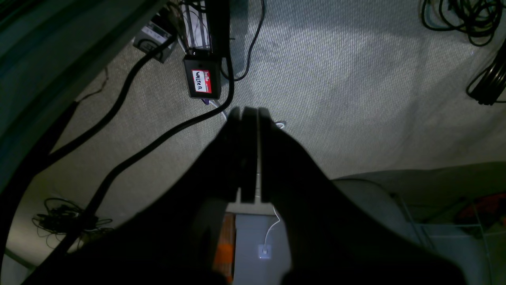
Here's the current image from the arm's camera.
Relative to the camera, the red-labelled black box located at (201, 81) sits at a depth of 0.629 m.
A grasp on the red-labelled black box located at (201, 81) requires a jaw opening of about 0.095 m.
